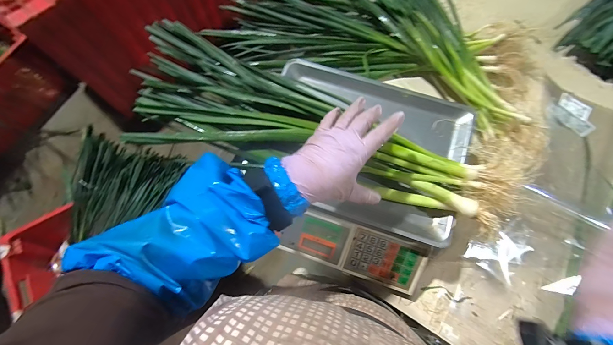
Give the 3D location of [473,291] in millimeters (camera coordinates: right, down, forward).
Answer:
(291, 207, 496)

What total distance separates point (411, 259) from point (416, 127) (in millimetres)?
223

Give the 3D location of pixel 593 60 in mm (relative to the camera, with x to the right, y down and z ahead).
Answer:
(593, -230, 585)

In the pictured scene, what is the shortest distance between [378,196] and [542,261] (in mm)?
373

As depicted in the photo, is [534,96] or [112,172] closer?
[534,96]

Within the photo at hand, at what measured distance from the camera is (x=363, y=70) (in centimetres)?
57.9

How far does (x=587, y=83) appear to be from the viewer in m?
0.622

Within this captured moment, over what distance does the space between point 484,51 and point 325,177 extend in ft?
1.695

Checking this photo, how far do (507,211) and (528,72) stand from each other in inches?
15.77

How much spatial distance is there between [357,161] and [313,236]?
20.5cm

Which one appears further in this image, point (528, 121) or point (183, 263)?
point (528, 121)

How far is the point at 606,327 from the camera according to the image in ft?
0.929

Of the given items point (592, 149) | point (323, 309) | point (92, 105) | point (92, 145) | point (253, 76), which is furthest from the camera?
point (92, 105)

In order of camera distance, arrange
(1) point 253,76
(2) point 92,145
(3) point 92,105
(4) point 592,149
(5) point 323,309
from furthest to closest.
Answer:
1. (3) point 92,105
2. (2) point 92,145
3. (4) point 592,149
4. (1) point 253,76
5. (5) point 323,309

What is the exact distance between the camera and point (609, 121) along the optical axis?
58.0cm

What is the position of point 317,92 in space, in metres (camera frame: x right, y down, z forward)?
(0.020, -0.142, 0.510)

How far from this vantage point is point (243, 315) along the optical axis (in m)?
0.214

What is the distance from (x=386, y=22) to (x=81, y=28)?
3.501 feet

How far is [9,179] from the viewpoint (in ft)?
4.589

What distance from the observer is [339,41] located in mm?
617

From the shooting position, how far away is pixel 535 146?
19.09 inches

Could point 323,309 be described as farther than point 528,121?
No

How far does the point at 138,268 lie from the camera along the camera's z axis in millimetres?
256
